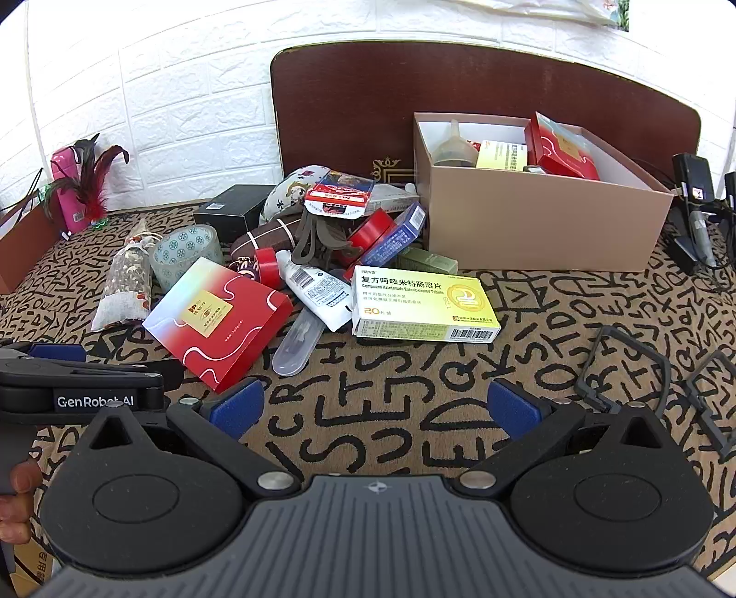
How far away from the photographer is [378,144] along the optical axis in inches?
21.21

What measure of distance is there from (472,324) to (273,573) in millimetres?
258

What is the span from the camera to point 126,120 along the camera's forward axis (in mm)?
485

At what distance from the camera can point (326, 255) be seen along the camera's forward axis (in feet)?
1.130

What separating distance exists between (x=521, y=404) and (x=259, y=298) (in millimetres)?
246

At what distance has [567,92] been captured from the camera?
17.69 inches

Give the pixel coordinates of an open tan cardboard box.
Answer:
(543, 221)

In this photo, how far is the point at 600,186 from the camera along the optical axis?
0.952ft

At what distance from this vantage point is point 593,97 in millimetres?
446

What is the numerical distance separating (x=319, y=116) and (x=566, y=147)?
0.390 metres

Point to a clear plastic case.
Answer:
[299, 343]

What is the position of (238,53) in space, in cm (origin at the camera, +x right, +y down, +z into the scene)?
(-23.8, -41.5, 44.0)

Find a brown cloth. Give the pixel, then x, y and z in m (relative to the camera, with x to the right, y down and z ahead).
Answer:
(395,414), at (0.012, 0.083, 0.238)

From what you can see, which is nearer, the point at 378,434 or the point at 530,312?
the point at 378,434

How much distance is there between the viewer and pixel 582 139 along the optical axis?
0.473m

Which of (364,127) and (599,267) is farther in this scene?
(364,127)

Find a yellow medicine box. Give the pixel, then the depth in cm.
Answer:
(423,305), 28.1 cm

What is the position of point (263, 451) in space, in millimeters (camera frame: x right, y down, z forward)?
(-81, 108, 215)

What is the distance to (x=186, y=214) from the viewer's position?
0.531m

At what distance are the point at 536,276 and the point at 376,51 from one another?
1.348ft

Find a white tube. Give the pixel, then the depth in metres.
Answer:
(318, 287), 0.323 metres

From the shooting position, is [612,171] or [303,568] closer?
[303,568]
